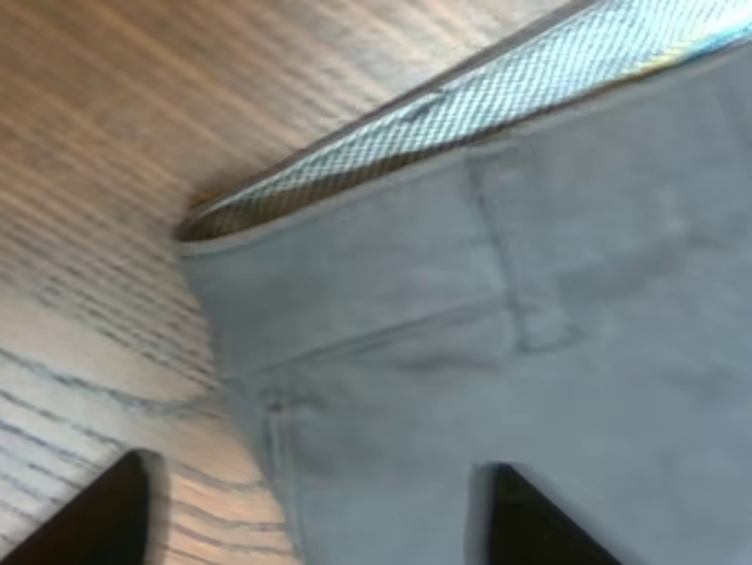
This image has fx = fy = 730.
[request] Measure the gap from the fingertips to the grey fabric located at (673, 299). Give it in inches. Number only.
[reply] 5.0
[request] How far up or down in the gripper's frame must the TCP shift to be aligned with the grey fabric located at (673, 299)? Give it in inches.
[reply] down 0.9
